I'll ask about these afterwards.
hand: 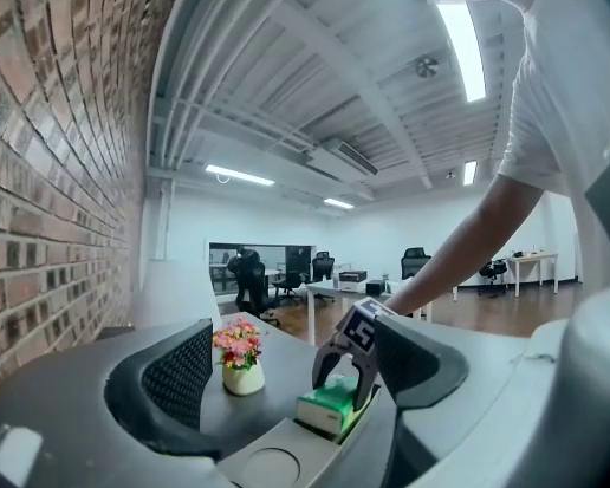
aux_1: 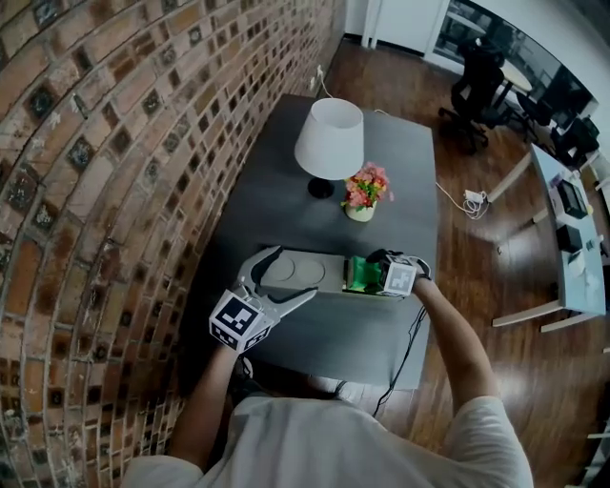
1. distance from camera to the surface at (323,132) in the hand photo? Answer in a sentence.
From the lens, the surface at (323,132) in the hand photo is about 7.9 feet away.
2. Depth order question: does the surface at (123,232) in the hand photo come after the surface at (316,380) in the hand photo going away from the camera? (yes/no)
yes
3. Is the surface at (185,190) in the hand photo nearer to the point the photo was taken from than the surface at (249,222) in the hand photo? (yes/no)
yes
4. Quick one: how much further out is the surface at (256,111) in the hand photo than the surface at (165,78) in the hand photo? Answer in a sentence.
The depth offset of the surface at (256,111) in the hand photo relative to the surface at (165,78) in the hand photo is 2.4 feet.
